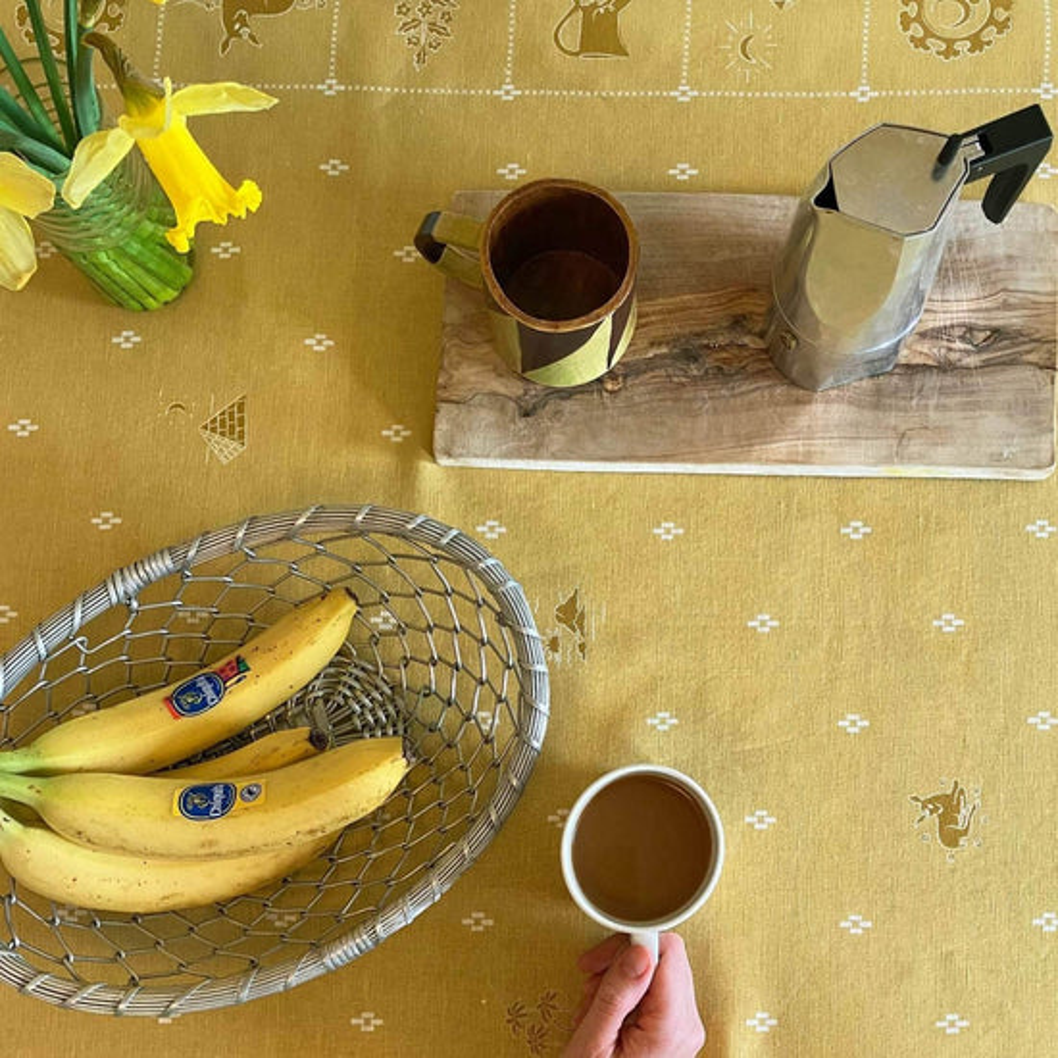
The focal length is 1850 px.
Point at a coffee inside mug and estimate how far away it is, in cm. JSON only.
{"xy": [643, 849], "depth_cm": 96.9}
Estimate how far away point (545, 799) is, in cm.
101.2
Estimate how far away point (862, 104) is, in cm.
105.9
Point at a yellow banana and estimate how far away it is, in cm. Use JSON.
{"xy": [256, 755], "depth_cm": 98.2}
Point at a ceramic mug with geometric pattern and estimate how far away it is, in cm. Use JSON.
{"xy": [547, 276], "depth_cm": 99.4}
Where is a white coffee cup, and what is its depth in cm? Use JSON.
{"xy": [680, 912], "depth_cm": 94.4}
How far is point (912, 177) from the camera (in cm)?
87.6
